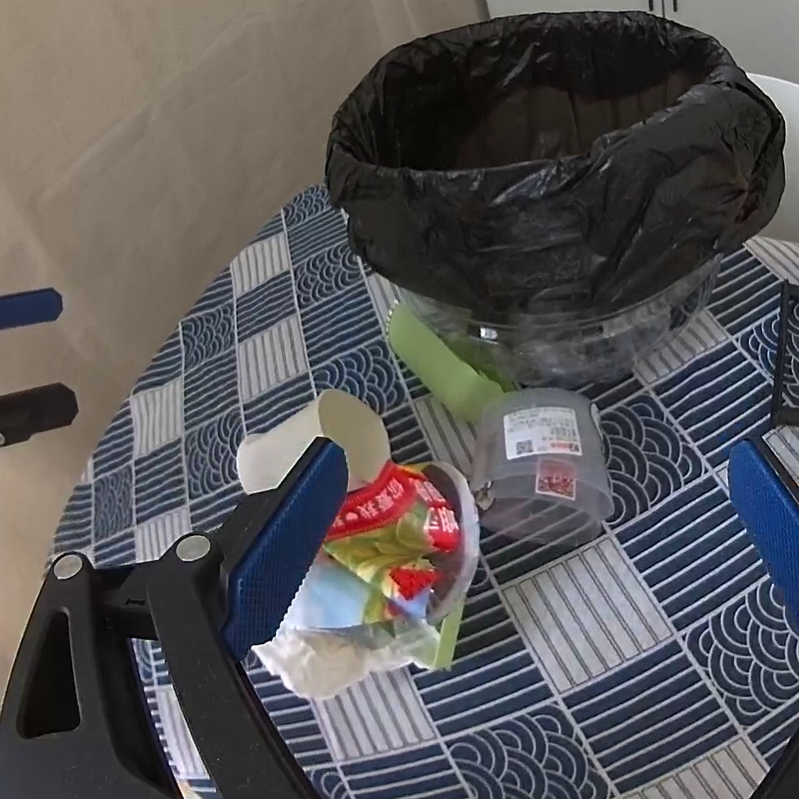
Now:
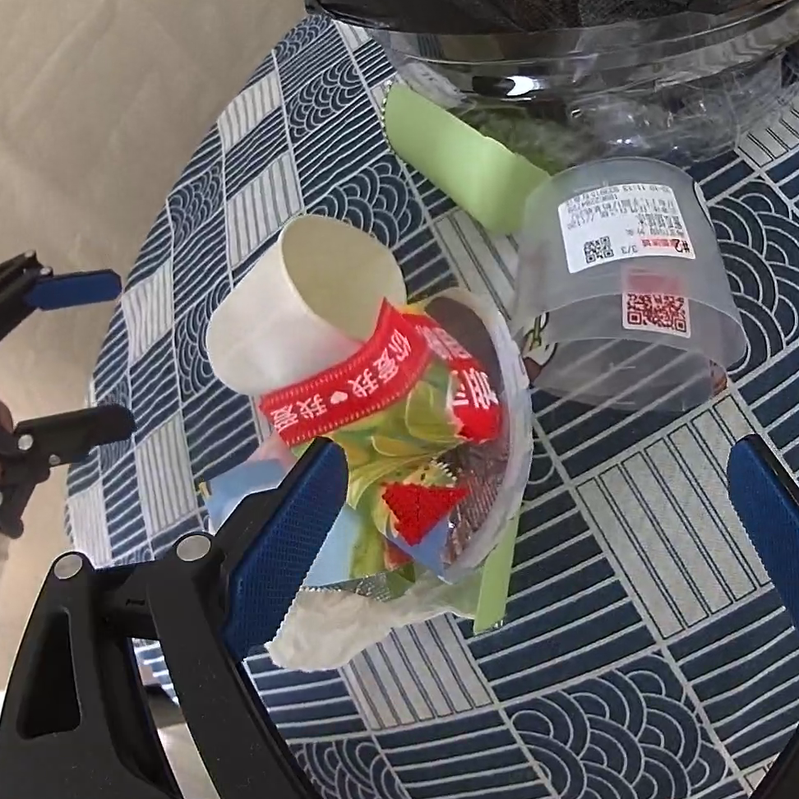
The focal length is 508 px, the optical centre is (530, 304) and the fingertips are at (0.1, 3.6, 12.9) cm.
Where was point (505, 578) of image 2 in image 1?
[452, 646]
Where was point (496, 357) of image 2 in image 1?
[459, 503]
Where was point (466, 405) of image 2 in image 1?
[437, 529]
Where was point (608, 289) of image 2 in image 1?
[528, 470]
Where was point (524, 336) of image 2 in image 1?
[477, 492]
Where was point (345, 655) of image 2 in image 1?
[334, 689]
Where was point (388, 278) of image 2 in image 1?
[379, 439]
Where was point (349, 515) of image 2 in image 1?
[363, 585]
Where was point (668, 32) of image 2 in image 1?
[581, 317]
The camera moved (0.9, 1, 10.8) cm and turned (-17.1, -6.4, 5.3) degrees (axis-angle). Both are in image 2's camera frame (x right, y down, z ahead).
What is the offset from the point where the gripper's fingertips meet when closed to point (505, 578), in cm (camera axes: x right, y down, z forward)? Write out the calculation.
Match in image 1: (452, 646)
Lens distortion: too large to triangulate
Depth: about 15.4 cm
Right of the camera: about -0.9 cm
Down from the camera: about 9.3 cm
From the fingertips = (right, down, depth) - fingertips = (-0.9, 9.3, 15.4) - (0.1, 3.6, 12.9) = (-1.0, 5.7, 2.5) cm
Between the fingers? no
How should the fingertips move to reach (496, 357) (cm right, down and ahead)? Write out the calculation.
Match in image 1: (459, 503)
Lens distortion: too large to triangulate
Depth: about 15.1 cm
Right of the camera = (x - centre x) * depth / focal length = (496 - 530) * 15.1 / 508 = -1.0 cm
Down from the camera = (y - centre y) * depth / focal length = (357 - 304) * 15.1 / 508 = 1.6 cm
From the fingertips = (right, down, depth) - fingertips = (-1.0, 1.6, 15.1) - (0.1, 3.6, 12.9) = (-1.1, -2.0, 2.2) cm
Between the fingers? no
